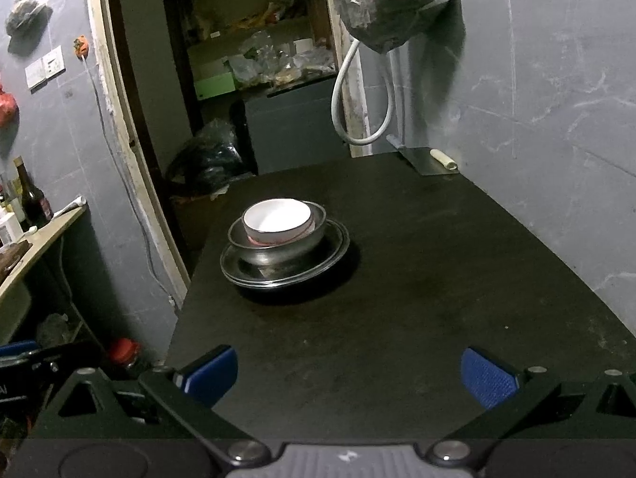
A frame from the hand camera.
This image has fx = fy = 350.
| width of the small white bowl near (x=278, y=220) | 0.087 meters |
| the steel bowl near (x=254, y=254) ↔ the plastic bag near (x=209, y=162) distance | 1.717 meters |
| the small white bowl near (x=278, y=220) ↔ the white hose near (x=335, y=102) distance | 0.563 meters |
